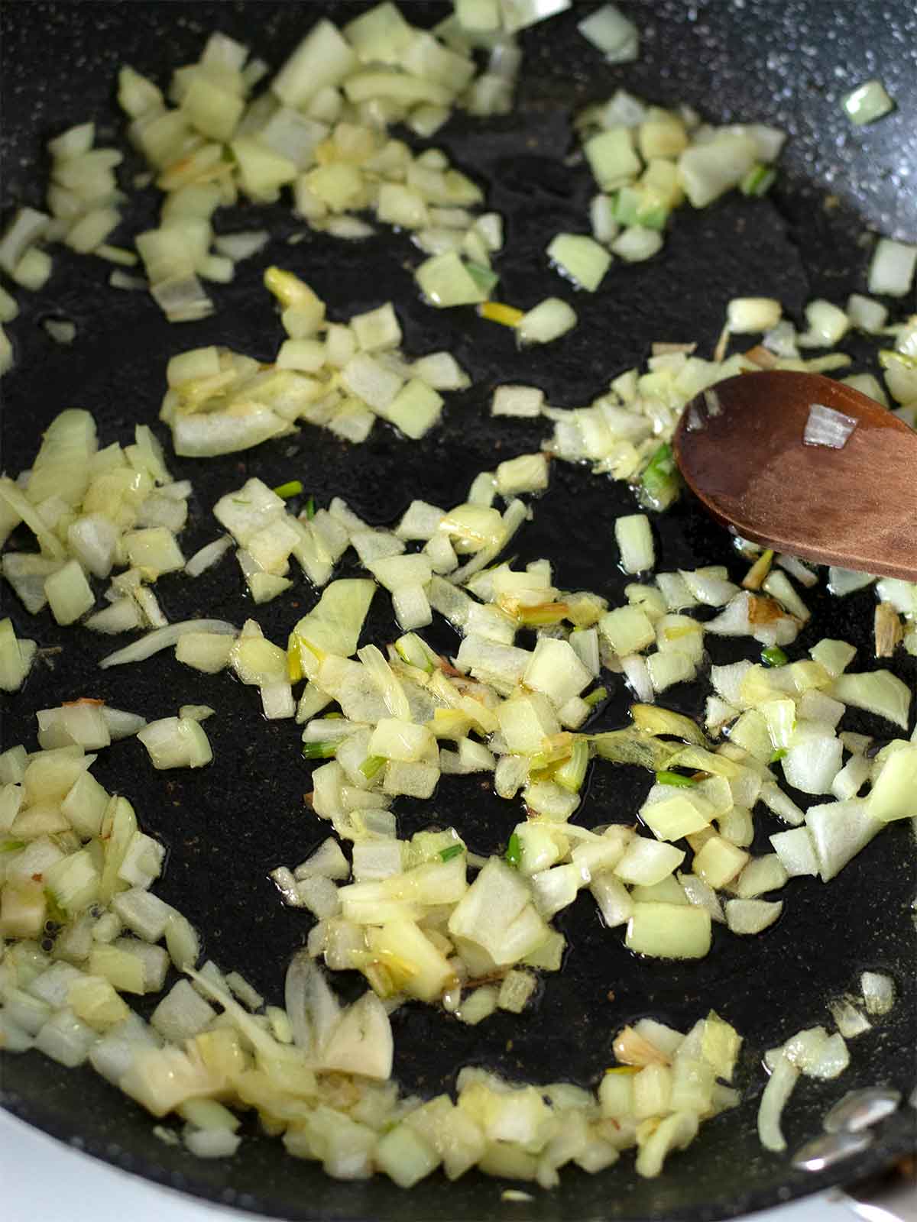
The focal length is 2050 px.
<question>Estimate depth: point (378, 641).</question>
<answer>383mm from the camera.</answer>
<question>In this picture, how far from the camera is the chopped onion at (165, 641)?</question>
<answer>Roughly 381mm.</answer>
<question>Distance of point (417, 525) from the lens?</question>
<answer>About 395mm.</answer>
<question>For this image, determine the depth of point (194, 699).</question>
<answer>I'd estimate 377mm.</answer>
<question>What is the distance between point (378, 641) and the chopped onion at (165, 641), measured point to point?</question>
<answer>Roughly 40mm.</answer>
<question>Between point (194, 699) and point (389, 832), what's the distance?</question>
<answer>Around 46mm.</answer>
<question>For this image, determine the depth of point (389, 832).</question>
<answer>About 360mm.</answer>
